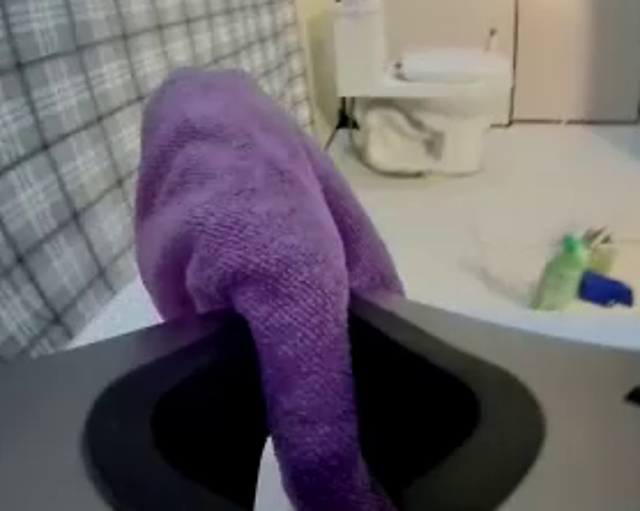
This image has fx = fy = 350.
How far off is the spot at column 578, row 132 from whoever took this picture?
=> 1.483 metres
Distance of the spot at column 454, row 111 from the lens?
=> 1.135 metres
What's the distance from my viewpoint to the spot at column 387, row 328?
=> 0.087 metres
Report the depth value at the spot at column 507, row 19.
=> 1.290 metres
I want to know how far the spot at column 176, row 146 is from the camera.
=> 0.099 metres
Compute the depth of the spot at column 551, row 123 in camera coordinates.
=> 1.559 metres
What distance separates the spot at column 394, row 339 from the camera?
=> 0.082 metres
